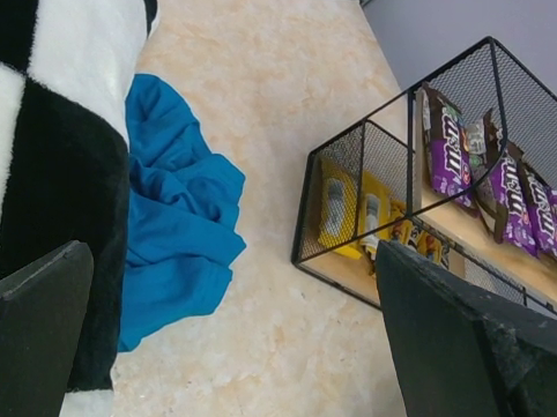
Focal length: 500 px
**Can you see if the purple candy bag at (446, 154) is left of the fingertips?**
No

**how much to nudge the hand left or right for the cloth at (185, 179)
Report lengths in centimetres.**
4.3 to the left

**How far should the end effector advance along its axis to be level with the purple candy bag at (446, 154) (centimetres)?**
23.3

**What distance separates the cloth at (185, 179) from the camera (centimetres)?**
45.0

